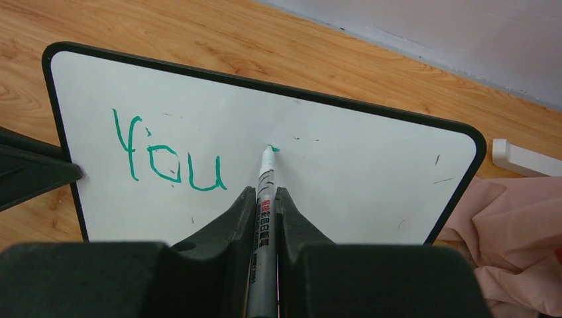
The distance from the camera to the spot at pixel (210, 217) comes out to 0.24 m.
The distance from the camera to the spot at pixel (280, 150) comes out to 0.20 m.
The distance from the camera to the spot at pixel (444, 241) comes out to 0.34 m.
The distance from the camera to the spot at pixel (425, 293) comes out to 0.03 m.
